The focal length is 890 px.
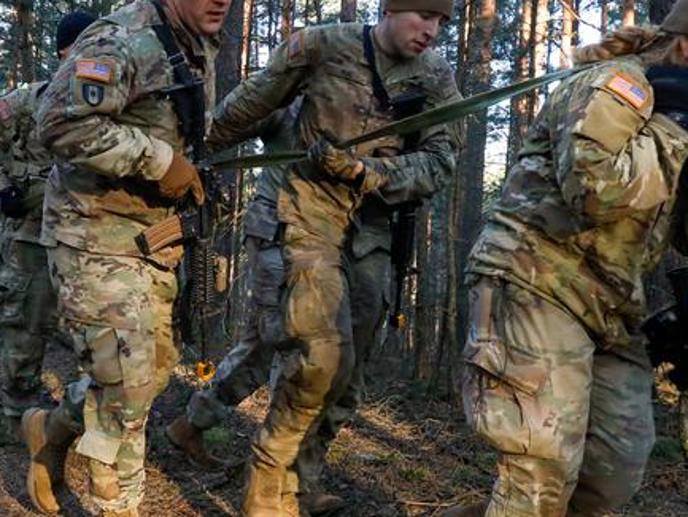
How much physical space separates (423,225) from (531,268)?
28.4 ft

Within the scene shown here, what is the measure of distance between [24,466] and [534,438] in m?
3.37

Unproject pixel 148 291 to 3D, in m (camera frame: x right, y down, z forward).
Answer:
(-0.85, 0.15, 3.79)

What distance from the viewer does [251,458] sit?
168 inches

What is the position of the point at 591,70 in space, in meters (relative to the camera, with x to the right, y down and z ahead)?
(0.84, -0.64, 3.09)

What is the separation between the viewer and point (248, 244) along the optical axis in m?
4.53

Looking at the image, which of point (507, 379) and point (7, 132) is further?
point (7, 132)

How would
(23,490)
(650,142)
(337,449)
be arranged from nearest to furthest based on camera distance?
(650,142), (23,490), (337,449)

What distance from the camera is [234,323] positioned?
11546 mm

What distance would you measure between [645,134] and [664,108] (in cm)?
19

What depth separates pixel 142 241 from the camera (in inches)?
149

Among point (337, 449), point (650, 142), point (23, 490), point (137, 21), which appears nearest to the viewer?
point (650, 142)

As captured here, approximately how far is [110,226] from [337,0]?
24.3 metres

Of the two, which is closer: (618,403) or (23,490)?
(618,403)

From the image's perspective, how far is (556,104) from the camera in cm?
319

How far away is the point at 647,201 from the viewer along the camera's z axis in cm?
301

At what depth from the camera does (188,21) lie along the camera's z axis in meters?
3.82

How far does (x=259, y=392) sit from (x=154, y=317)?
163 inches

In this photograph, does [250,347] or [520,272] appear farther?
[250,347]

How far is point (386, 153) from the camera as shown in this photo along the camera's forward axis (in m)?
4.56

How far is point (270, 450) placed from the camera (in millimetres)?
4175

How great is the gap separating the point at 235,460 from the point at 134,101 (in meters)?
2.64

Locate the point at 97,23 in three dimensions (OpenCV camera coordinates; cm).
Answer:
(-105, -101, 368)
